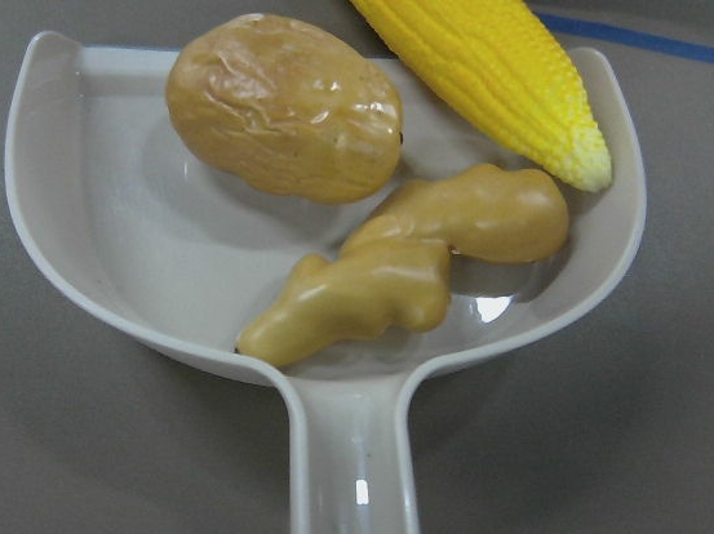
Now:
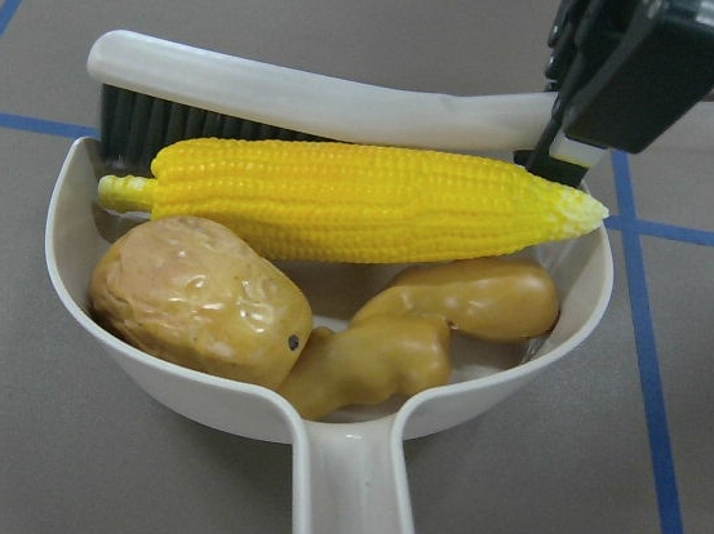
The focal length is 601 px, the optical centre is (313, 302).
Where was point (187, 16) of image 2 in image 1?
out of view
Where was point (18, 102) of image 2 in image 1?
out of view
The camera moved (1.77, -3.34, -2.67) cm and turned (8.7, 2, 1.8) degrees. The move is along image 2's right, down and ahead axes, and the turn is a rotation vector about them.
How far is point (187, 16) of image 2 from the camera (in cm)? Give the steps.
Same point in image 1: out of view, so can't triangulate
Depth ≈ 39.2 cm
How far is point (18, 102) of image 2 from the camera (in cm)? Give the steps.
Same point in image 1: out of view, so can't triangulate
Depth ≈ 34.6 cm
